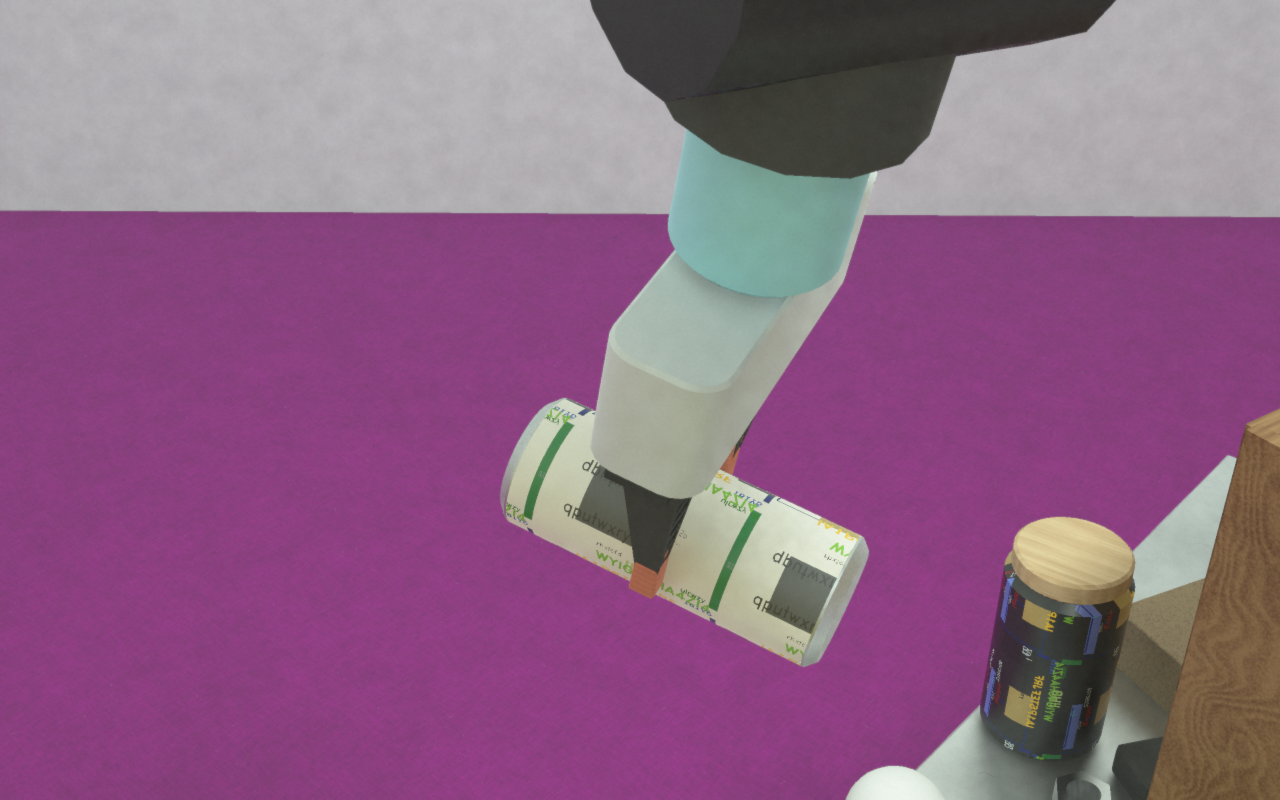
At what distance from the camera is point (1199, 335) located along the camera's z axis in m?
2.940

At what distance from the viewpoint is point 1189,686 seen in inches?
29.89

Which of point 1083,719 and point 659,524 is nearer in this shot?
point 659,524

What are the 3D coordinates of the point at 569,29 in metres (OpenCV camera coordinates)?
(-0.147, -0.771, 3.162)

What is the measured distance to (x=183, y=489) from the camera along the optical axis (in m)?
2.456

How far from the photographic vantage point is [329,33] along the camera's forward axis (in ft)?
10.360

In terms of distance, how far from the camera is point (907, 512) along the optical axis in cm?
242.8

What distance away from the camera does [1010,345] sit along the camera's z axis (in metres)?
2.897

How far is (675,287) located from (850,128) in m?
0.083

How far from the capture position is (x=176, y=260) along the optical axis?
3.156 meters

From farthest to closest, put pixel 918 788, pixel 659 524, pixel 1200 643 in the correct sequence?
pixel 918 788, pixel 1200 643, pixel 659 524

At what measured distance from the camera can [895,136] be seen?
1.341 ft

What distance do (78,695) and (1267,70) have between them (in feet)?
8.679

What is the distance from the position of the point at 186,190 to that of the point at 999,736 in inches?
107.95

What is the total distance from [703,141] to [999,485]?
215.2 centimetres

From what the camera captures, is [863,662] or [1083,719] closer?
[1083,719]

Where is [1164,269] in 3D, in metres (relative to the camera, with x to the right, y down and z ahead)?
(1.098, -0.273, 3.182)
